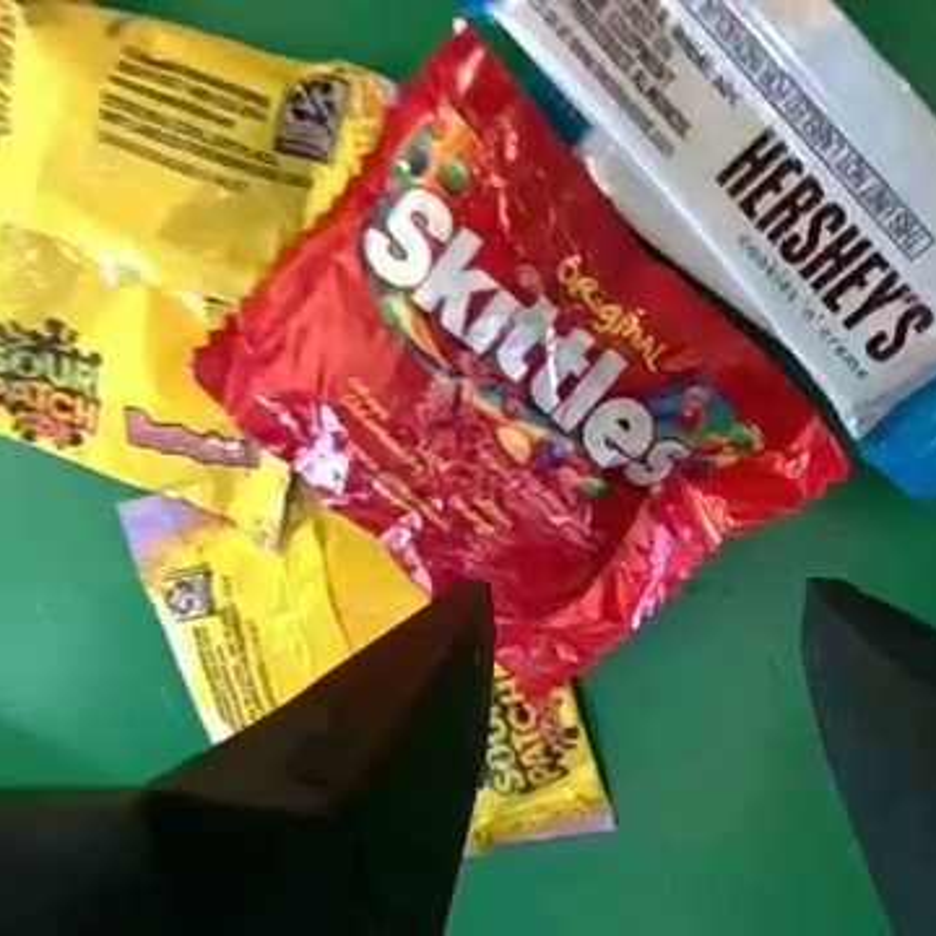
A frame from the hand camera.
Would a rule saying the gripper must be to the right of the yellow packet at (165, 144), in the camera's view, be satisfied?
yes

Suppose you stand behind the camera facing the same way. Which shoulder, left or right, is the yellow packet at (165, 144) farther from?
right

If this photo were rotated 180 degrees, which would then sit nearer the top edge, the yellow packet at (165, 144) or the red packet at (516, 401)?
the red packet

